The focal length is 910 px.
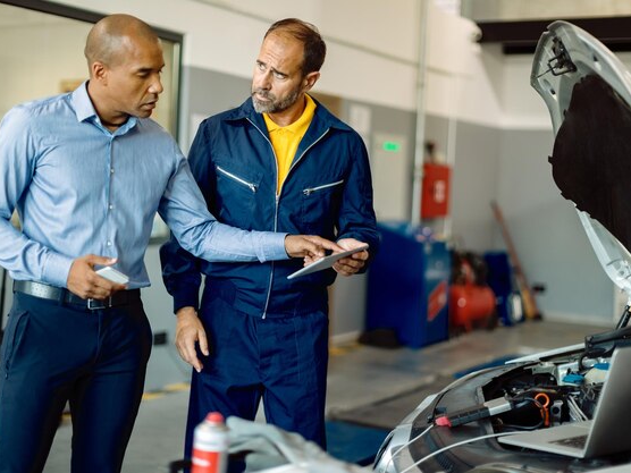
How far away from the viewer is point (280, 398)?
2.71m

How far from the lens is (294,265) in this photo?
9.03 feet

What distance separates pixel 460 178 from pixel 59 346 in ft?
27.1

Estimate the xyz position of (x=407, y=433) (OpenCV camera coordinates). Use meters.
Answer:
(0.23, 0.48, 2.23)

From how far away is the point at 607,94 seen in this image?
7.67ft

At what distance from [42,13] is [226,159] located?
9.25 ft

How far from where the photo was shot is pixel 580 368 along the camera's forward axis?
8.64 feet

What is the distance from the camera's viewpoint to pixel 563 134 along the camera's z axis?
9.10ft

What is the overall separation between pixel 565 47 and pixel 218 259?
114 centimetres

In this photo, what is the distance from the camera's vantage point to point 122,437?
249cm

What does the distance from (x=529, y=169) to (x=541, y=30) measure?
1853mm

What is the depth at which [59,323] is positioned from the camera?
7.57 ft

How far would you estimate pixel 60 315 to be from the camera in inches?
90.8

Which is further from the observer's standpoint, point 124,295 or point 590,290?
point 590,290

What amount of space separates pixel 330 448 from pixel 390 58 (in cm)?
475

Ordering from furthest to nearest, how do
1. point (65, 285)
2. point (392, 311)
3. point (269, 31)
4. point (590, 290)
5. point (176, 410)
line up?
point (590, 290) → point (392, 311) → point (176, 410) → point (269, 31) → point (65, 285)

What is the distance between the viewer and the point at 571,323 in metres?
10.4

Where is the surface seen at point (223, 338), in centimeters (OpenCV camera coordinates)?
(-28, 30, 272)

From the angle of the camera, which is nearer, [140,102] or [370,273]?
[140,102]

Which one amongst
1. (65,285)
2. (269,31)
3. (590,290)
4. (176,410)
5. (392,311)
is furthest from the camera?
(590,290)

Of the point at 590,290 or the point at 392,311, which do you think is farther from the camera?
the point at 590,290

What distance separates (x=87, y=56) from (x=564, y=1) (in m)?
8.47

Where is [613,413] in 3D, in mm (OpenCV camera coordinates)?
(608, 361, 1861)
